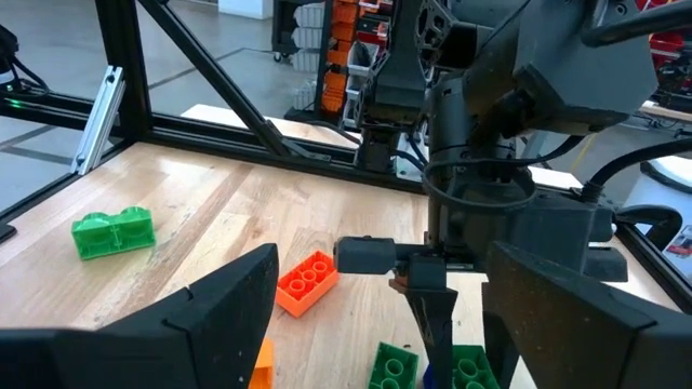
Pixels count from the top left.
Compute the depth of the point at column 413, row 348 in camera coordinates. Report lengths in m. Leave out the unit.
0.297

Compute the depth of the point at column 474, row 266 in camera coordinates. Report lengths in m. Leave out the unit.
0.216

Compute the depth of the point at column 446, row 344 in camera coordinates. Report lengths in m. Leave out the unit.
0.209

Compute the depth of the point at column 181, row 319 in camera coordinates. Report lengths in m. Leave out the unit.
0.060

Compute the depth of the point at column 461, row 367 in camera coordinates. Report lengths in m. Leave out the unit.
0.235

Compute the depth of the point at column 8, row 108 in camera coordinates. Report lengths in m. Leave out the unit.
0.524

